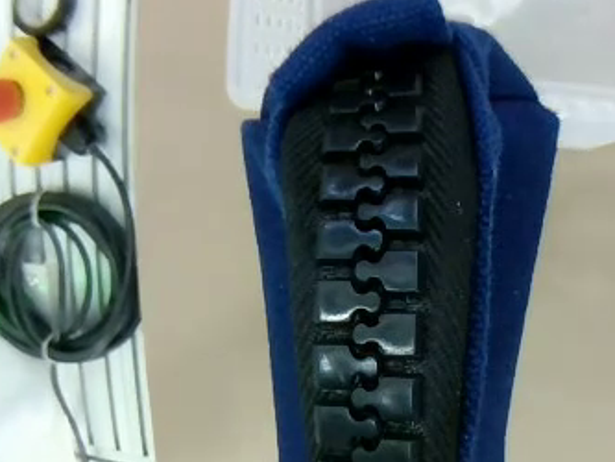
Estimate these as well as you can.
* **depth of the surface at (471, 196):** 8.2 cm
* **the surface at (457, 239) distance to camera:** 7.9 cm
* **further back: the surface at (558, 449) or the surface at (34, 150):** the surface at (34, 150)
* **the surface at (322, 243) depth (from camera):** 7.9 cm
* **the surface at (349, 307) z distance from camera:** 7.7 cm
* **distance camera to the surface at (431, 339):** 7.6 cm
* **line length the surface at (34, 150) to the surface at (471, 196):** 46.9 cm
